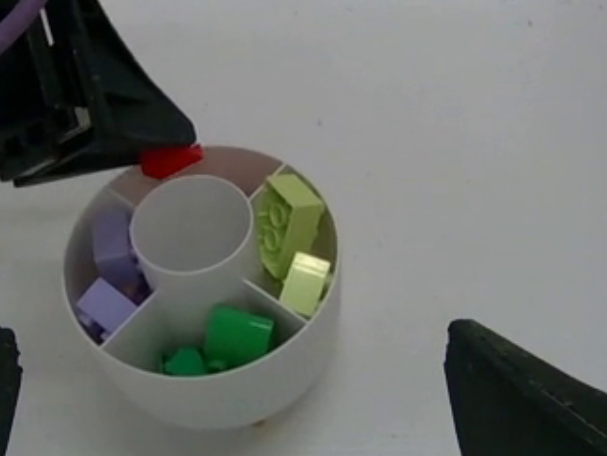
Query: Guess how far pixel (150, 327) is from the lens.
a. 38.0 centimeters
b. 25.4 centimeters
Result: a
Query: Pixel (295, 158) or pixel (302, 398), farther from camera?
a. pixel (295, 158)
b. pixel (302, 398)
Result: a
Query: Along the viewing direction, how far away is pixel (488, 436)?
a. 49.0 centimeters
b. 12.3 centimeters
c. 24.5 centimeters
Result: b
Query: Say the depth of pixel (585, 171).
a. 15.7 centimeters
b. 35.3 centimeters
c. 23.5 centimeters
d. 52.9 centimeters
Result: d
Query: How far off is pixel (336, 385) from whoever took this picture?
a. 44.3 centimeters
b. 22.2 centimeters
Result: a
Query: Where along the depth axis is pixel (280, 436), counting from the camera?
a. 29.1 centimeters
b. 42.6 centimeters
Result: b
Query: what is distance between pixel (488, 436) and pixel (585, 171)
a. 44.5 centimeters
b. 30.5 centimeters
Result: a
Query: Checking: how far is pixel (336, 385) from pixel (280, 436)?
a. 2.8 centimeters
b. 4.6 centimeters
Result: b
